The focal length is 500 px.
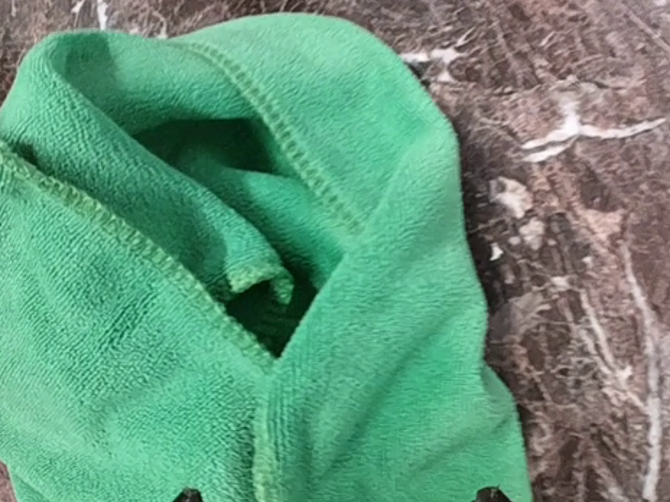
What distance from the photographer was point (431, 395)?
0.420 feet

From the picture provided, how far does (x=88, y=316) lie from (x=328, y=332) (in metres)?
0.064

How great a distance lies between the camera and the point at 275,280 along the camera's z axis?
0.463 feet

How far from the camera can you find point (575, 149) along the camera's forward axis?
0.171m

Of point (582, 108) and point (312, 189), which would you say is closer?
point (312, 189)

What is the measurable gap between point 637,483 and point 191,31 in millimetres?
257

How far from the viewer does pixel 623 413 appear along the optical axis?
0.466ft

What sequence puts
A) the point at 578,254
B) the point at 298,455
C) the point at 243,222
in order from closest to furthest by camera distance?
1. the point at 298,455
2. the point at 243,222
3. the point at 578,254

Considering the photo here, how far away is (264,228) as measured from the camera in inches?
6.02

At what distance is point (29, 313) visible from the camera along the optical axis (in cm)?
12.1

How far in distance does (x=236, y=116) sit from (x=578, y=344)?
13.6 centimetres

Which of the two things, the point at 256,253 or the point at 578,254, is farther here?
the point at 578,254

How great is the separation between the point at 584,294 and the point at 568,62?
100 millimetres

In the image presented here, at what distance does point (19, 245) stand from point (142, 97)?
2.27 inches

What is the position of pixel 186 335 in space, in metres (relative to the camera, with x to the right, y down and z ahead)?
(-0.039, 0.022, 0.126)

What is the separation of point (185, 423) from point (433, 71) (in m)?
0.156

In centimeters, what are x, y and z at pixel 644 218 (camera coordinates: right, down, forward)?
(11.6, -1.3, 16.1)

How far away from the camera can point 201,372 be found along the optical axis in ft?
0.413

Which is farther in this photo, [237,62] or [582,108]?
[582,108]

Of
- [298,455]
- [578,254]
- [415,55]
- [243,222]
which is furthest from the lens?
[415,55]

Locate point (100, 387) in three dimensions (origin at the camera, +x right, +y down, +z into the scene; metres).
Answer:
(-0.065, 0.037, 0.122)

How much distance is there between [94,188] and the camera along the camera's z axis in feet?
0.395

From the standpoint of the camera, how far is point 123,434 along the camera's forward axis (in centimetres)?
12.5
